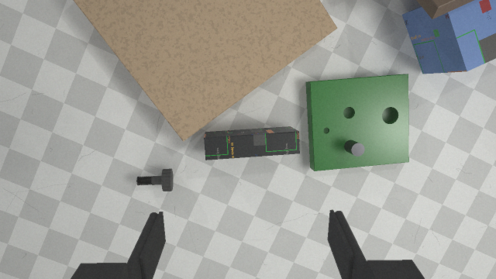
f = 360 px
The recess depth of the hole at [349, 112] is 7mm.
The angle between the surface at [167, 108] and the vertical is 90 deg.
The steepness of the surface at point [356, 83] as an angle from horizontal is 0 deg.
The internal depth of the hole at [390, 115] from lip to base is 11mm.
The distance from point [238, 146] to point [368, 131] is 116mm.
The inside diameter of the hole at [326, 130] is 5mm.
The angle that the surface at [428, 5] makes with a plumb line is 0 deg.
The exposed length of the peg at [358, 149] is 17mm.
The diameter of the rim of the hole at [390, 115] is 15mm.
